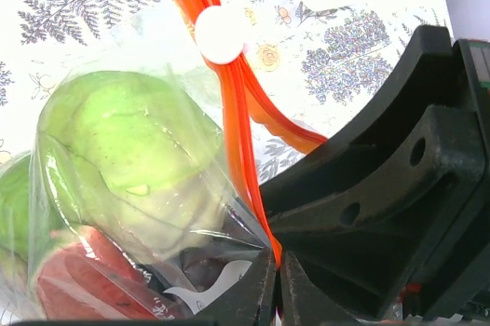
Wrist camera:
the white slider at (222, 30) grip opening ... 1.5cm
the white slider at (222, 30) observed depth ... 10.3cm
